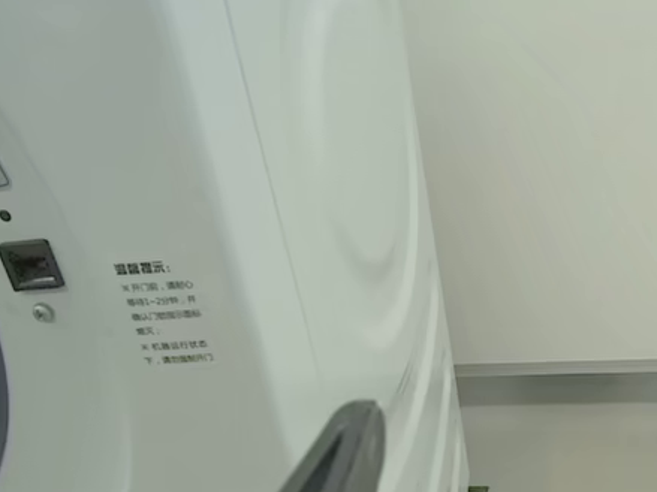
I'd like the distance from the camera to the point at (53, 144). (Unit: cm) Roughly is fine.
~29 centimetres
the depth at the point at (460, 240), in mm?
~858 millimetres
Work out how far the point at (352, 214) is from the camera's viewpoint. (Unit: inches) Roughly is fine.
~17 inches
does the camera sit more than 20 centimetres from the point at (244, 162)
Yes
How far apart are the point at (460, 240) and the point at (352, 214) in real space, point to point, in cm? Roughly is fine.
~44 centimetres
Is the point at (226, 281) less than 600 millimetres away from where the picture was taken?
Yes
